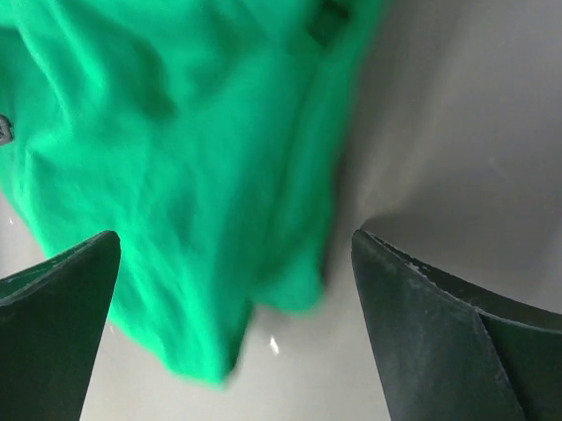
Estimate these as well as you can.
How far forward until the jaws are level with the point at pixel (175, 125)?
Around 0.024 m
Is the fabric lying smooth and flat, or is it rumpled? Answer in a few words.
Rumpled, with soft folds
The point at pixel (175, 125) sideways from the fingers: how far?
Left 0.020 m
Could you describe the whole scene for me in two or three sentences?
A piece of bright cloth lies loosely bunched on a plain grayish surface, looking somewhat blurry. Two dark gripper fingers reach in from the lower left and lower right edges of the view. A small dark patch is visible on the cloth near the top, and a small dark object shows at the left edge.
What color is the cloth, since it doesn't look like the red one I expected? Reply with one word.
Green
